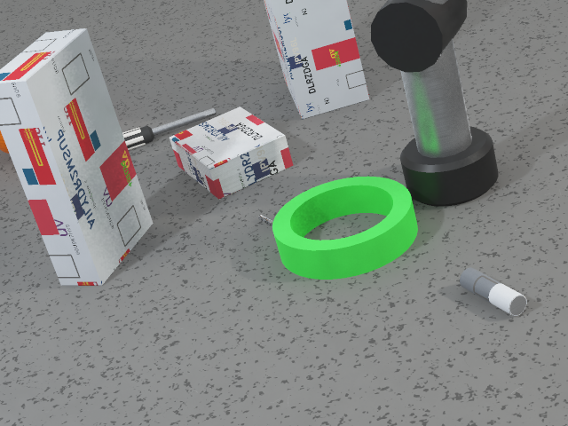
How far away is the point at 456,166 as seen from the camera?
2.918ft

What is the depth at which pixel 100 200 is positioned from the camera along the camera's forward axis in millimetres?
932

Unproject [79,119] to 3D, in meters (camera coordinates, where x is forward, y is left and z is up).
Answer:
(0.909, 0.150, 0.069)

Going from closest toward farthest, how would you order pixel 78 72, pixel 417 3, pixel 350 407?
1. pixel 350 407
2. pixel 417 3
3. pixel 78 72

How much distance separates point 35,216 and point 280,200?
193mm

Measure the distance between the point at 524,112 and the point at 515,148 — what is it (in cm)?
6.2

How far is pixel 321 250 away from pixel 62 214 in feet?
0.649

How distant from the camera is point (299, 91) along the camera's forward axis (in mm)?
1094

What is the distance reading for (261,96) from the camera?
1.177 m

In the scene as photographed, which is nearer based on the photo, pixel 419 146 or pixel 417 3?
pixel 417 3

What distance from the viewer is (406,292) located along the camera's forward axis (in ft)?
2.699

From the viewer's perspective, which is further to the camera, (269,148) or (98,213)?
(269,148)

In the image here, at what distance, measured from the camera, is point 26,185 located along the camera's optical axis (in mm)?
904

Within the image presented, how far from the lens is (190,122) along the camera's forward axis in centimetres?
114.6

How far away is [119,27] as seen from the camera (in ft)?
4.822

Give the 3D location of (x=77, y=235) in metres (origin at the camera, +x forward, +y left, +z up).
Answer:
(0.912, 0.152, -0.017)

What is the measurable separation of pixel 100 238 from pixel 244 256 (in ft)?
0.360

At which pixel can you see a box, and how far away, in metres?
(72, 157), 0.900 metres
